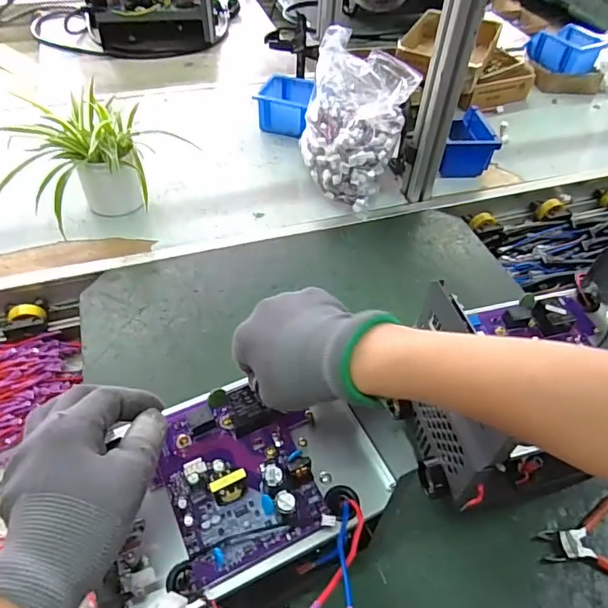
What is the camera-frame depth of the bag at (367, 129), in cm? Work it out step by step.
Edge pixels: (377, 50), (326, 196)
True span across the line of sight ≈ 24.8 cm
Span in the image = √((377 - 326)² + (196 - 50)²) = 155 px
Focal length ≈ 490 px
Depth = focal length · true span / span in the image = 490 · 24.8 / 155 = 78.4 cm
